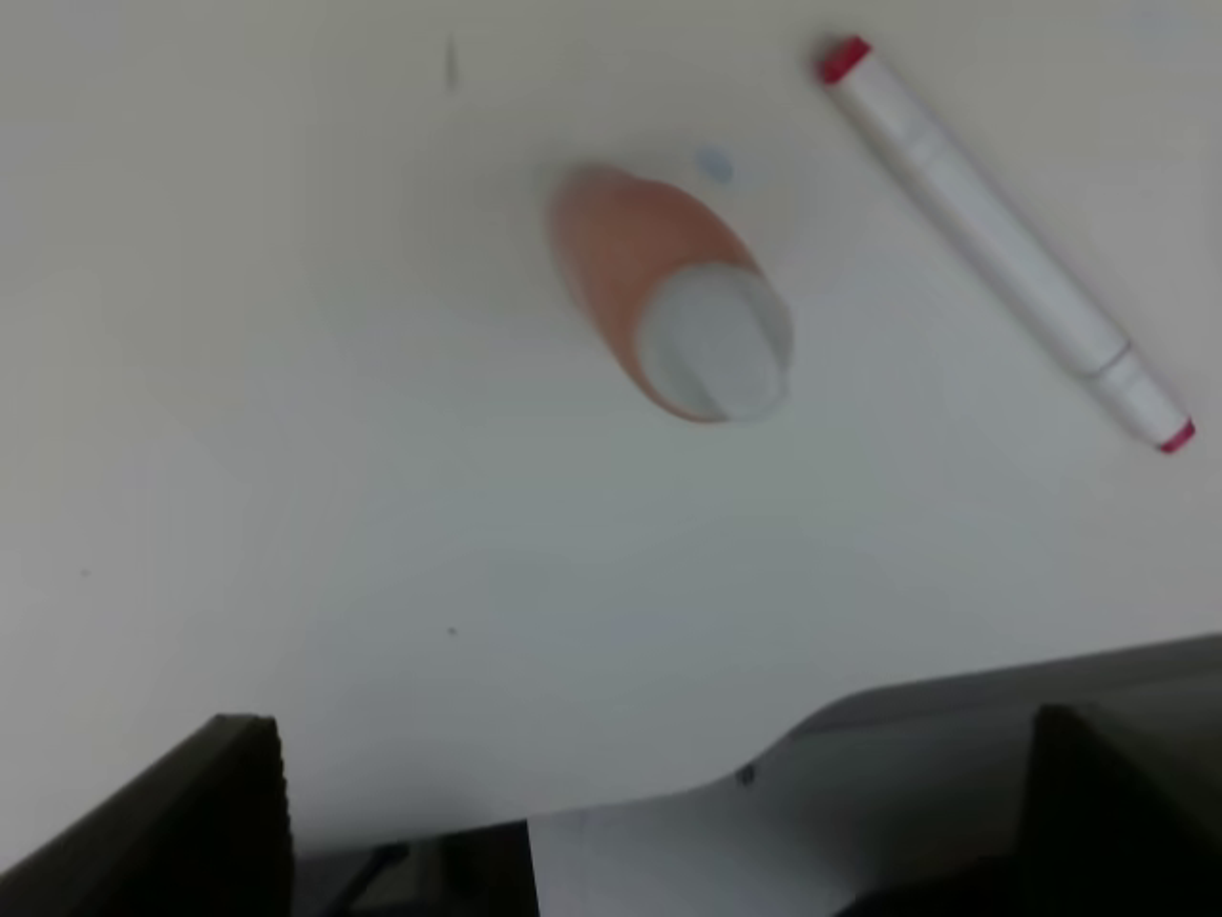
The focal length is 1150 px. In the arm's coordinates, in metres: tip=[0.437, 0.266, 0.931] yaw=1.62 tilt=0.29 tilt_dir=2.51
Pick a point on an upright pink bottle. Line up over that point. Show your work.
Upright pink bottle: at (678, 318)
Where the gripper would land: (509, 477)
Offset right in the image ≈ 0.038 m
Offset up in the image ≈ 0.038 m
Image right, in the arm's axes = (cos(yaw), sin(yaw)) = (cos(1.62), sin(1.62)) = (-0.049, 0.999)
Image up, in the arm's axes = (-sin(yaw), cos(yaw)) = (-0.999, -0.049)
Move = offset right × image right + offset up × image up = 0.038 × (-0.049, 0.999) + 0.038 × (-0.999, -0.049) = (-0.040, 0.036) m
Target = tip + move = (0.437, 0.266) + (-0.040, 0.036) = (0.397, 0.302) m
Length of the move = √((-0.040)² + 0.036²) = 0.054 m
Lined up before the move (within 0.02 m)? 0.054 ≥ 0.02, so no
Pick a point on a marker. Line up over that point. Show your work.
Marker: at (1003, 237)
Where the gripper would land: (509, 477)
Offset right in the image ≈ 0.116 m
Offset up in the image ≈ 0.055 m
Image right, in the arm's axes = (cos(yaw), sin(yaw)) = (cos(1.62), sin(1.62)) = (-0.049, 0.999)
Image up, in the arm's axes = (-sin(yaw), cos(yaw)) = (-0.999, -0.049)
Move = offset right × image right + offset up × image up = 0.116 × (-0.049, 0.999) + 0.055 × (-0.999, -0.049) = (-0.061, 0.113) m
Target = tip + move = (0.437, 0.266) + (-0.061, 0.113) = (0.376, 0.379) m
Length of the move = √((-0.061)² + 0.113²) = 0.128 m
Lined up before the move (within 0.02 m)? 0.128 ≥ 0.02, so no
